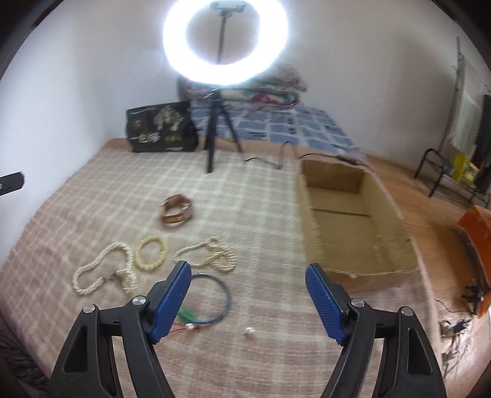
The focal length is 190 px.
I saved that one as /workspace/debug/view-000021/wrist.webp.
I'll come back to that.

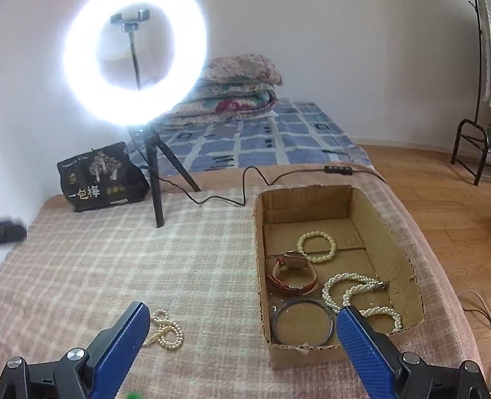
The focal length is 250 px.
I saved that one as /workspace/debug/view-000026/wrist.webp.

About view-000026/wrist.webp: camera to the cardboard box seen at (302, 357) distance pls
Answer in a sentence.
The estimated depth of the cardboard box seen at (302, 357) from the camera is 18.5 centimeters.

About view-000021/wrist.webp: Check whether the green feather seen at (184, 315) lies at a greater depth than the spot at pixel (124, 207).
no

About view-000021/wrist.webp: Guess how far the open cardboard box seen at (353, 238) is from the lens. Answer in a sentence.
From where the picture was taken, the open cardboard box seen at (353, 238) is about 28.5 centimeters away.

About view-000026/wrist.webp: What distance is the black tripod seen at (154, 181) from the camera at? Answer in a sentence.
Looking through the camera, the black tripod seen at (154, 181) is about 45.7 centimeters away.

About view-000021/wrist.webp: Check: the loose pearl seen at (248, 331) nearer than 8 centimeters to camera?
no

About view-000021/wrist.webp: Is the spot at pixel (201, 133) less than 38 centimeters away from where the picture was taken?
no

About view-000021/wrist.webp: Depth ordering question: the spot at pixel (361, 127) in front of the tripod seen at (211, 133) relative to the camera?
no

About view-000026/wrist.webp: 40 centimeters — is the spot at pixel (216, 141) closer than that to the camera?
no

